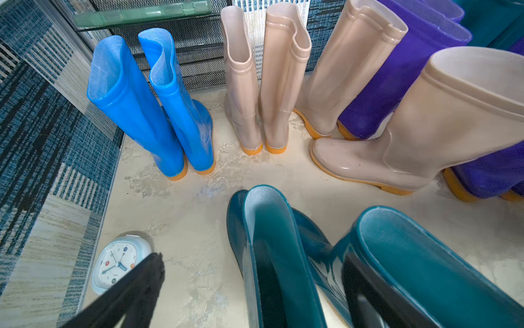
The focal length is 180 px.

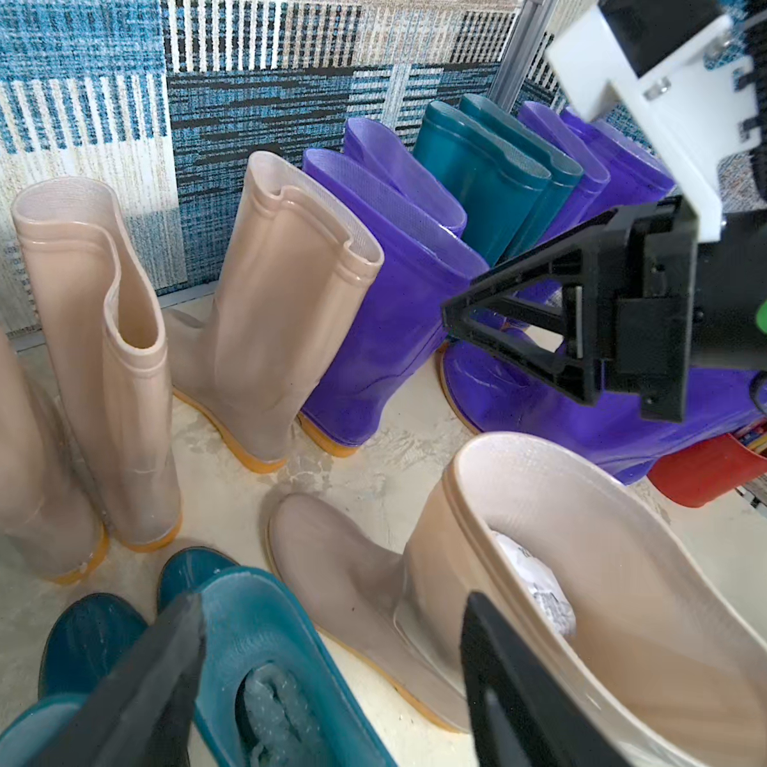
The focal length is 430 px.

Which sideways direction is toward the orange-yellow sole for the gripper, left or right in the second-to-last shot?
right
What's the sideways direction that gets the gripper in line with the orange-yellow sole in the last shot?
left
